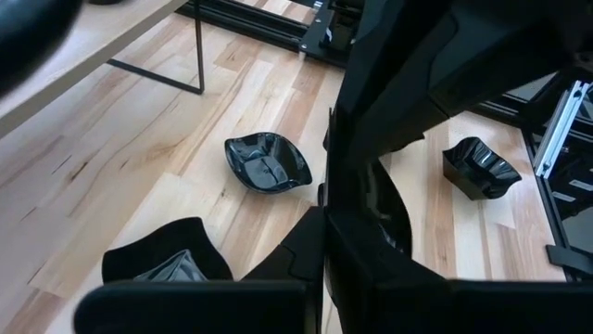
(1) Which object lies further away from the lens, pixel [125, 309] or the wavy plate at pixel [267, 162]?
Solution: the wavy plate at pixel [267, 162]
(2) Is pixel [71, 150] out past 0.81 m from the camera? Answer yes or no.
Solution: no
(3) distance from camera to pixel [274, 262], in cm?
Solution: approx. 6.6 cm
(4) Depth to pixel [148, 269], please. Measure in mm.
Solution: approx. 271 mm
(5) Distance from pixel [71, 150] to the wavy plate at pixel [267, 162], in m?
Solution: approx. 0.224 m
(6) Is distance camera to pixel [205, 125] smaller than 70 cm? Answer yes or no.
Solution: yes
